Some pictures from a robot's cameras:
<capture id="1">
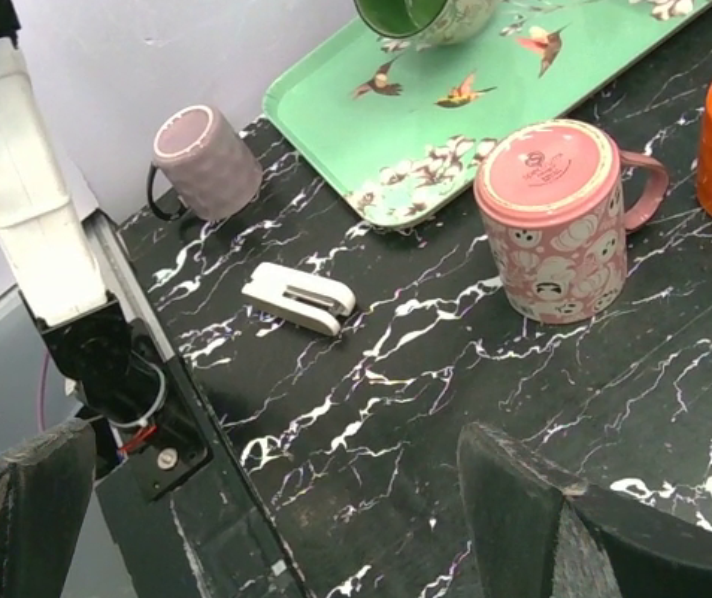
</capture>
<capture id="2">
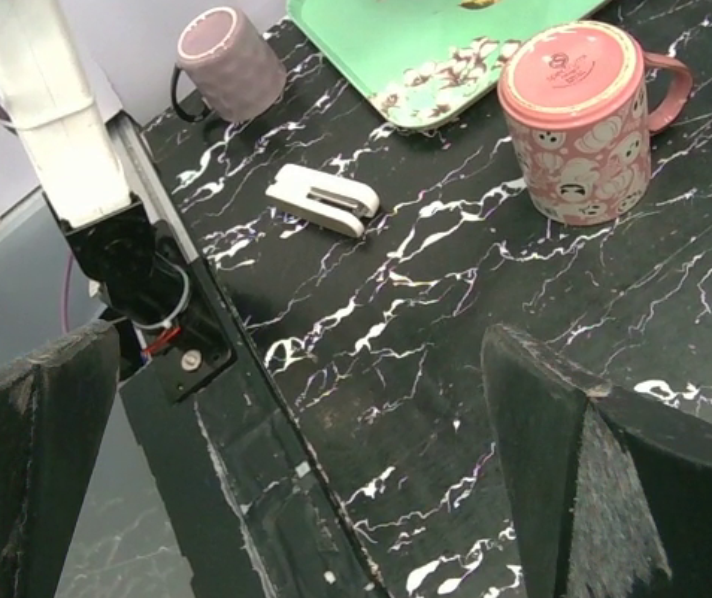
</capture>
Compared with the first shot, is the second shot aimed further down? yes
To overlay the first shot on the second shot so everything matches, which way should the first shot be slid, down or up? up
